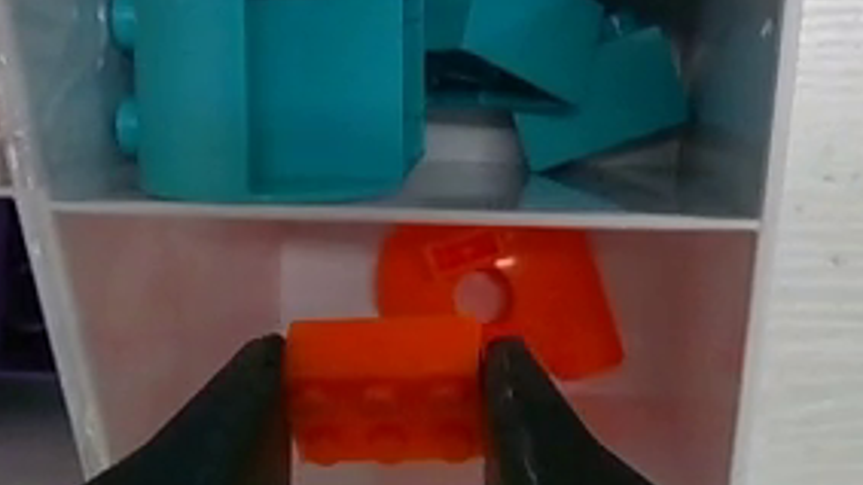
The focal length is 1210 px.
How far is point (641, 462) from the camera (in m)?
0.210
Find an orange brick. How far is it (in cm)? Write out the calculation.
Position in the image: (382, 391)
Edges: (385, 318), (385, 462)
Apparent span = 462 - 318 = 144 px
Physical span: about 1.7 cm
Distance = focal length * physical span / apparent span = 1210 * 1.7 / 144 = 14.3 cm
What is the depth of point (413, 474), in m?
0.198
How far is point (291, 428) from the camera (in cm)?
14.2
